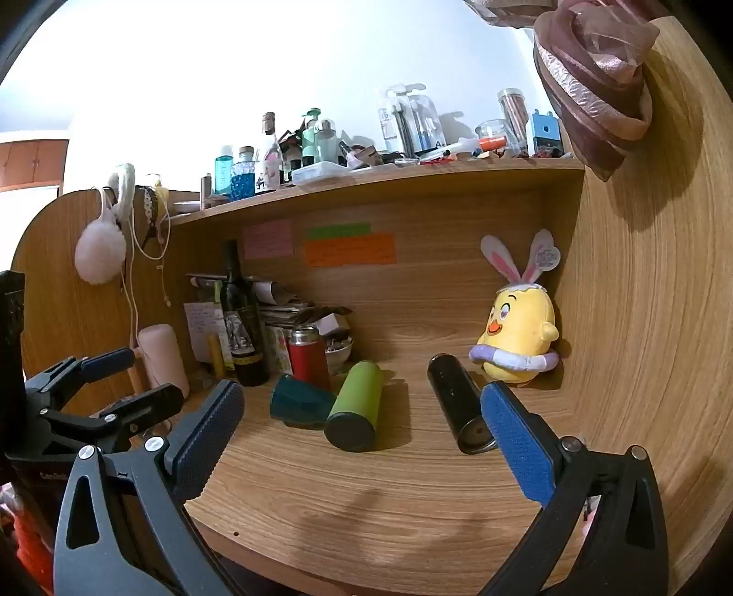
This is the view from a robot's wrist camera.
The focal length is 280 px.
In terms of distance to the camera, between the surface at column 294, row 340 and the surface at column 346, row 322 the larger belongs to the surface at column 346, row 322.
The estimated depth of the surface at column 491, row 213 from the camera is 504 mm.
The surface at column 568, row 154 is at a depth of 263 mm.
